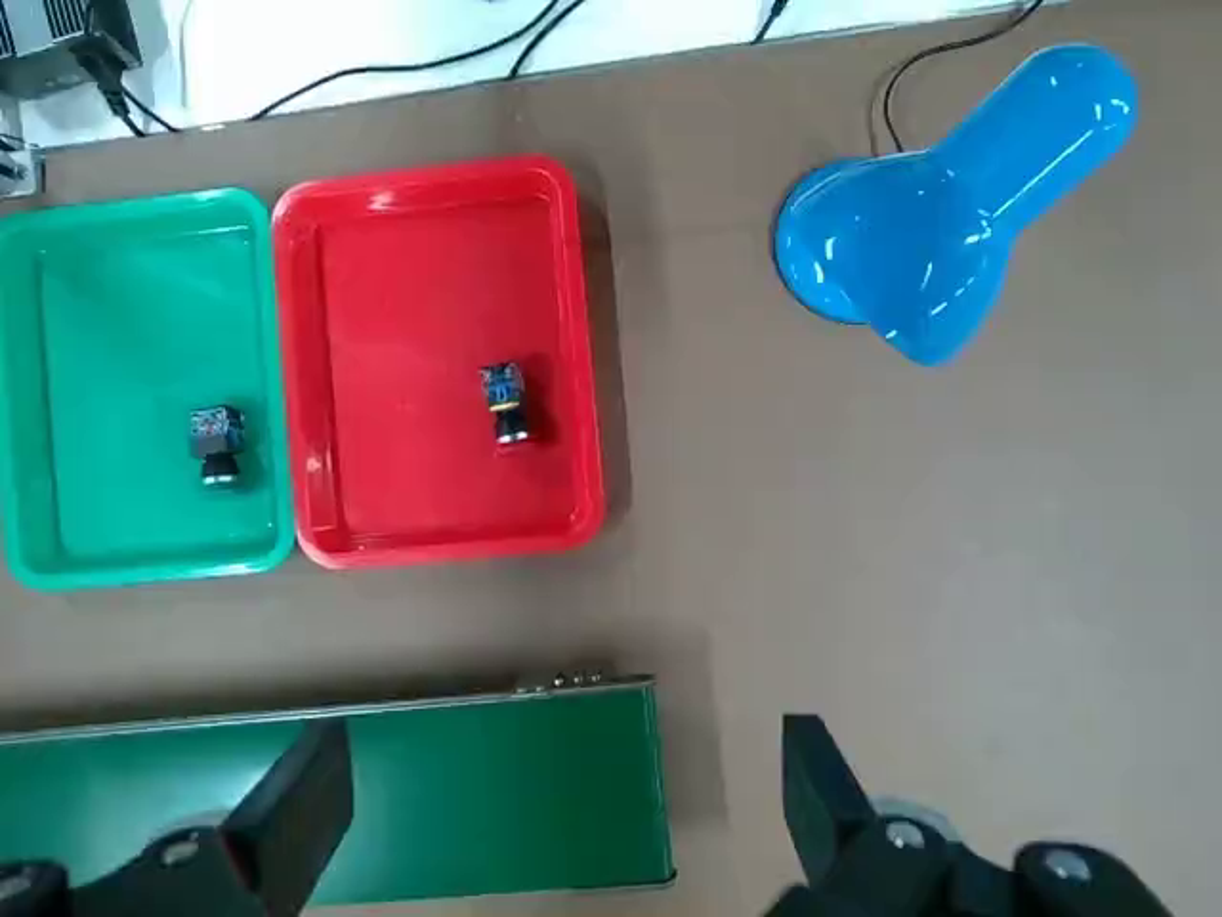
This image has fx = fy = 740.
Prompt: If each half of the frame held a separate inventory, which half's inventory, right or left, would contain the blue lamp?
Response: right

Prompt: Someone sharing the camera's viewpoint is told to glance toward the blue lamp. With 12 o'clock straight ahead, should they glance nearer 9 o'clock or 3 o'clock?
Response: 3 o'clock

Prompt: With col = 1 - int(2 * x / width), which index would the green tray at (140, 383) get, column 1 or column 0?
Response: column 1

